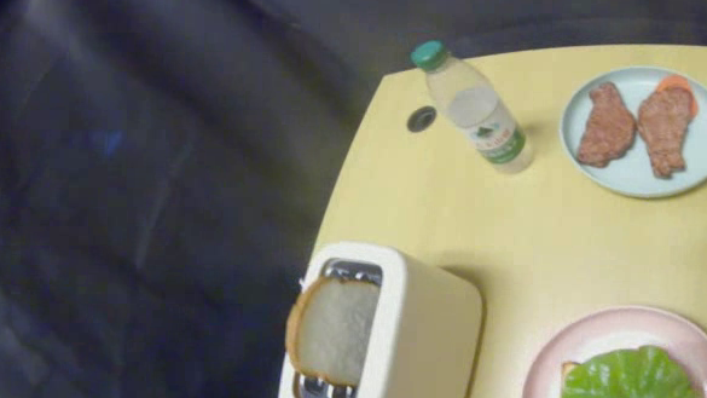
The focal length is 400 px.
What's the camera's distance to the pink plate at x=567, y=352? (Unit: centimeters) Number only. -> 31.5
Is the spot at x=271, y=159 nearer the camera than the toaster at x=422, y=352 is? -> No.
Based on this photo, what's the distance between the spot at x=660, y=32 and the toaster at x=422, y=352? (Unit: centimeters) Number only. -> 67.4
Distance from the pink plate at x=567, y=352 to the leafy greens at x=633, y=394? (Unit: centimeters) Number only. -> 8.5
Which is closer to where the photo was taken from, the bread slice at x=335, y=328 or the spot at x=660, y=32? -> bread slice at x=335, y=328
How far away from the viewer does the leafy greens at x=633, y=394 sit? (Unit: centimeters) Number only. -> 24.5
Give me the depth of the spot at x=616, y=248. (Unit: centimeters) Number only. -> 34.4
